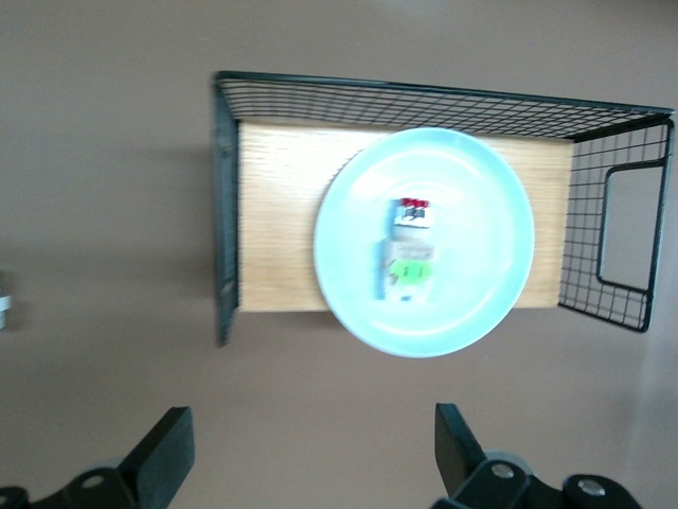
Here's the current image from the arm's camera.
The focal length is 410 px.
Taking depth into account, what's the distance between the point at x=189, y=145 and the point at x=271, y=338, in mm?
Roughly 244 mm in a straight line.

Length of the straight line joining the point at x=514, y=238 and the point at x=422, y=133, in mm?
Just about 120 mm.

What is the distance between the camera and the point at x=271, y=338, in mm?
I'd say 502 mm.

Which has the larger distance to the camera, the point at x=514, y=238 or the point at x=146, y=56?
The point at x=146, y=56 is deeper.

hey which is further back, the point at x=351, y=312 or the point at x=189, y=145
The farther one is the point at x=189, y=145.

